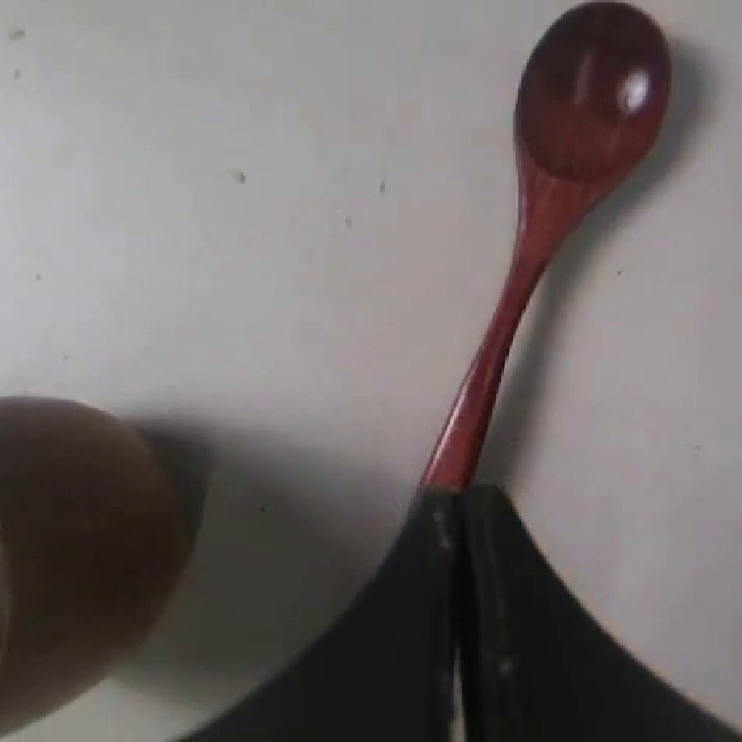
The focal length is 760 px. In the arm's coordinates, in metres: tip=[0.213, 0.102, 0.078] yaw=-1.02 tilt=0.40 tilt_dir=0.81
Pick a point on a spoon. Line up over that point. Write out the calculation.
Spoon: at (597, 76)
Going straight down, the gripper lands at: (494, 464)
Offset right in the image ≈ 0.026 m
Offset up in the image ≈ 0.105 m
Image right, in the arm's axes = (cos(yaw), sin(yaw)) = (cos(-1.02), sin(-1.02)) = (0.523, -0.852)
Image up, in the arm's axes = (-sin(yaw), cos(yaw)) = (0.852, 0.523)
Move = offset right × image right + offset up × image up = 0.026 × (0.523, -0.852) + 0.105 × (0.852, 0.523) = (0.103, 0.033) m
Target = tip + move = (0.213, 0.102) + (0.103, 0.033) = (0.316, 0.135) m
Length of the move = √(0.103² + 0.033²) = 0.108 m
Already lined up (within 0.02 m)? 0.108 ≥ 0.02, so no
